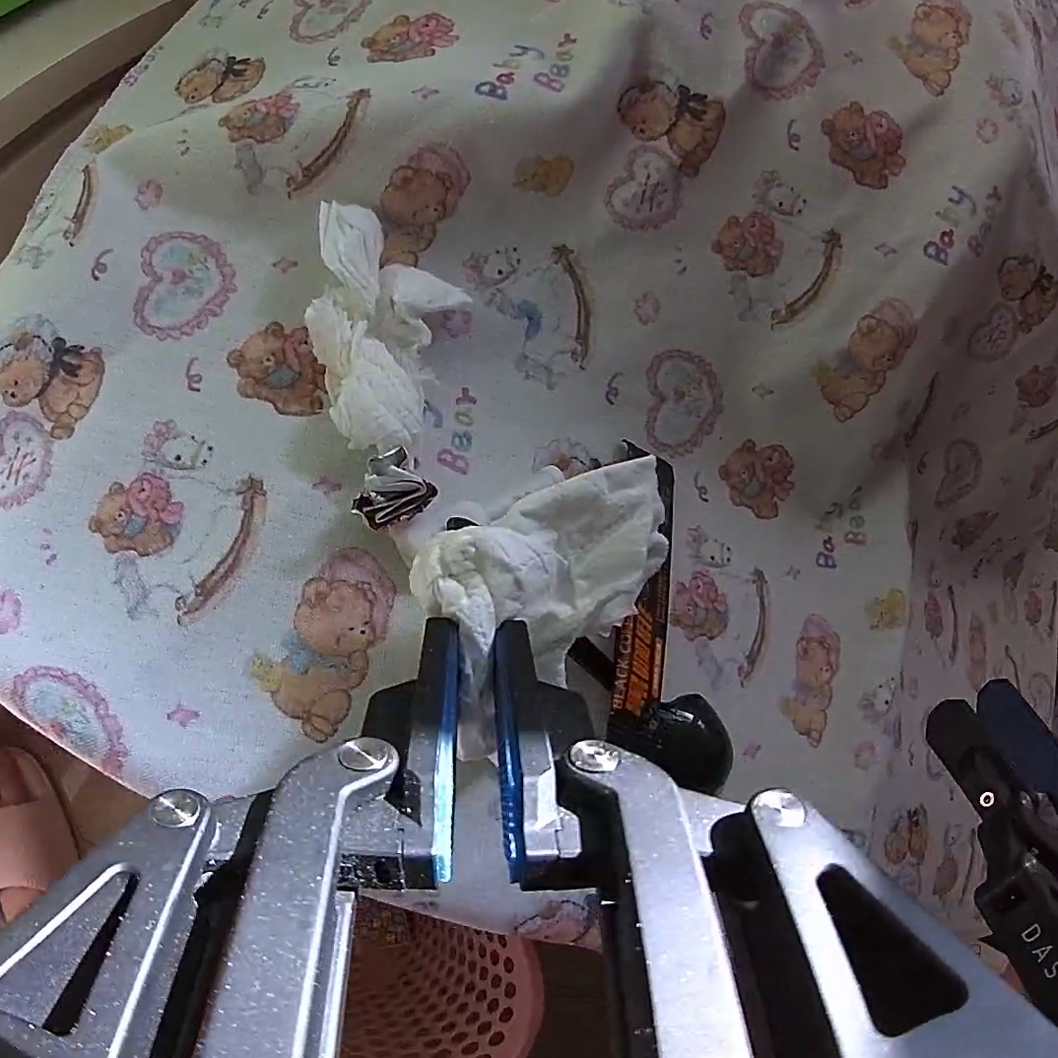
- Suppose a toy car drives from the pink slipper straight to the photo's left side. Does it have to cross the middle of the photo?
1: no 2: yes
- 1
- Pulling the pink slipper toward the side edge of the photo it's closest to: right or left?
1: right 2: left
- 2
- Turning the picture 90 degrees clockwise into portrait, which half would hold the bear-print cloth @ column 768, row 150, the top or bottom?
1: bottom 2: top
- 1
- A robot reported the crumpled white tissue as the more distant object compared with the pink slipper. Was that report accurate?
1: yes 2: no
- 2
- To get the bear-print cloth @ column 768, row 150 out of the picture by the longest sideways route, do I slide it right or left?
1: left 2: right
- 1
